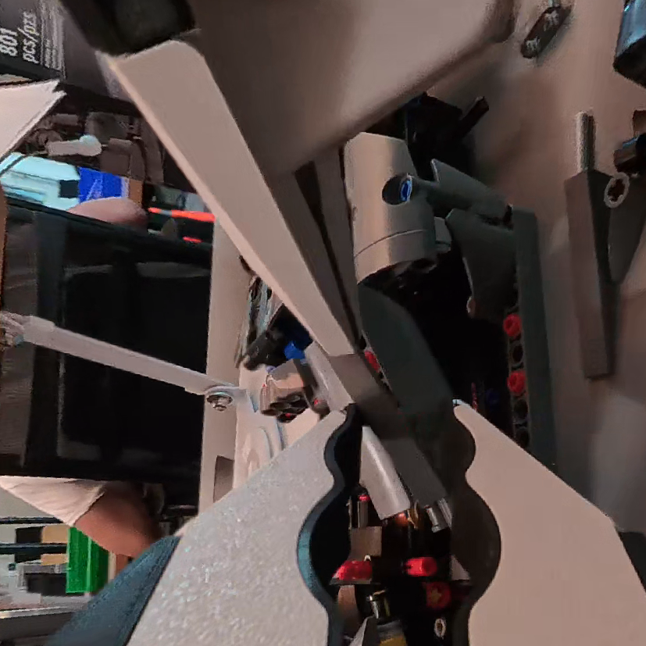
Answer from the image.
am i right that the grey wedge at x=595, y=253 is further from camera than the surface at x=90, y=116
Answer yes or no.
no
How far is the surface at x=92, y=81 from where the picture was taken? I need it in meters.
Somewhere near 0.527m.
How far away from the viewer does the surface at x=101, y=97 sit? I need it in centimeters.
I'd estimate 52.9cm.
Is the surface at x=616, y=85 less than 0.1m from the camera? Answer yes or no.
no
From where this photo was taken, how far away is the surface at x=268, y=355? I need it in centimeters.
The camera is 19.7cm from the surface at x=268, y=355.
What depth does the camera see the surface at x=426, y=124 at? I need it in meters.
Maybe 0.210m.
